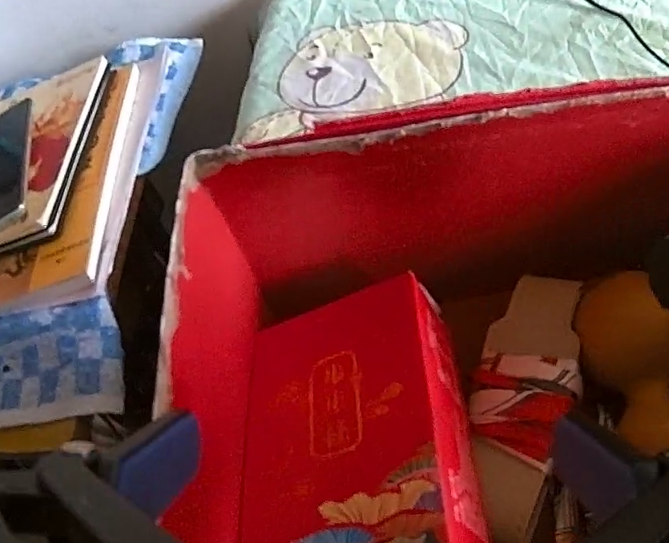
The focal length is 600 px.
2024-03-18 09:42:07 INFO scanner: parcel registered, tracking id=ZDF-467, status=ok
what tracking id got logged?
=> it's ZDF-467
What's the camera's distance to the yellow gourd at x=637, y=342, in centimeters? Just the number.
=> 22.7
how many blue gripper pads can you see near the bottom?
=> there are two blue gripper pads.
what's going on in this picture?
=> a gripper is over an open red box holding a smaller red box with gold markings and some other items, with books on the left and a bear-print cloth behind it.
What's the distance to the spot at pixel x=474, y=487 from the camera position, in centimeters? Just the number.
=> 20.8
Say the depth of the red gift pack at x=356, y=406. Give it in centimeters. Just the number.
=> 21.5
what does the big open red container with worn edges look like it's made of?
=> it looks like it's made of cardboard.
